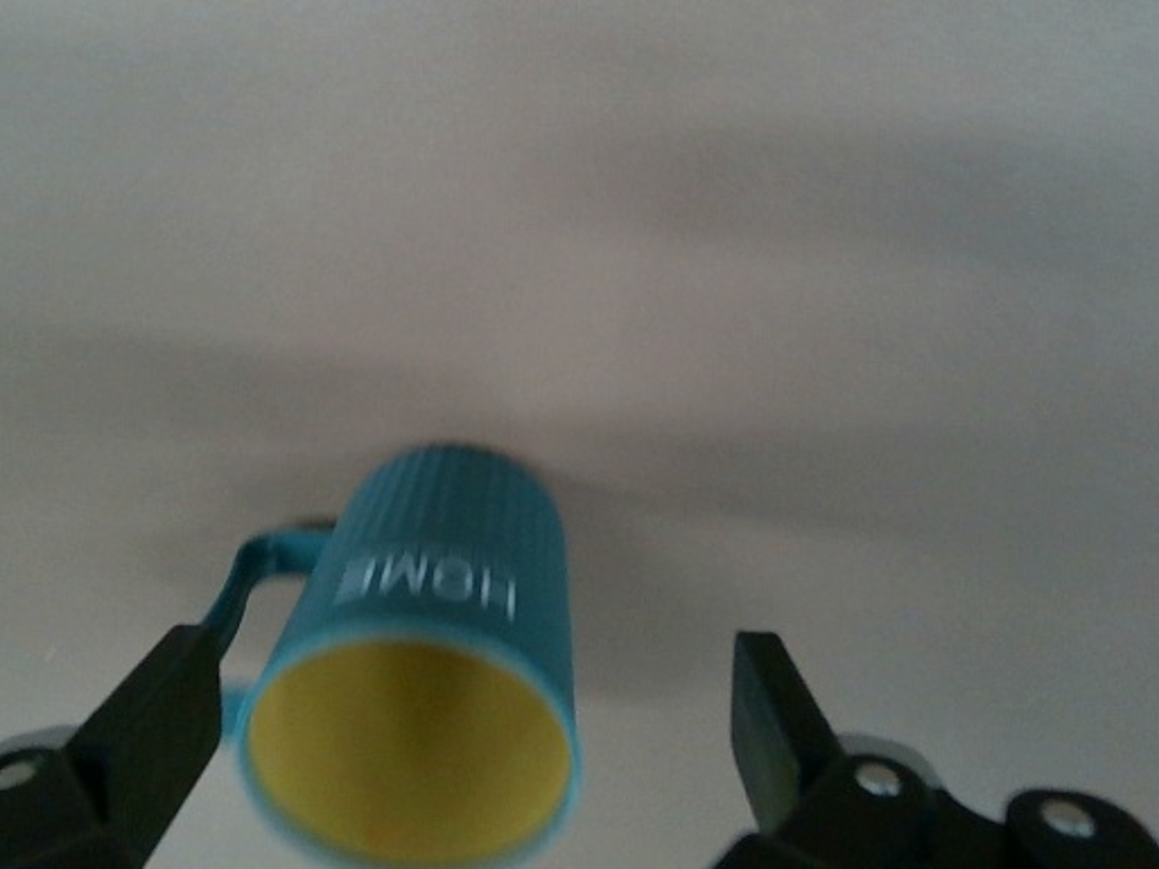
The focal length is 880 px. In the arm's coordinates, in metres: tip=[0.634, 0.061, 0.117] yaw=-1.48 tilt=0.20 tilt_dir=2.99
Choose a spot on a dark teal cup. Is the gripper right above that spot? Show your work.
Dark teal cup: pixel (448, 637)
Where the gripper would land: (522, 400)
Offset right in the picture ≈ -0.012 m
Offset up in the picture ≈ -0.024 m
Picture right, in the arm's axes = (cos(yaw), sin(yaw)) = (cos(-1.48), sin(-1.48)) = (0.091, -0.996)
Picture up, in the arm's axes = (-sin(yaw), cos(yaw)) = (0.996, 0.091)
Move = offset right × picture right + offset up × picture up = -0.012 × (0.091, -0.996) + (-0.024) × (0.996, 0.091) = (-0.025, 0.010) m
New position = tip + move = (0.634, 0.061) + (-0.025, 0.010) = (0.609, 0.071) m
Distance to move = √((-0.025)² + 0.010²) = 0.027 m
Lined up (within 0.02 m)? 0.027 ≥ 0.02, so no
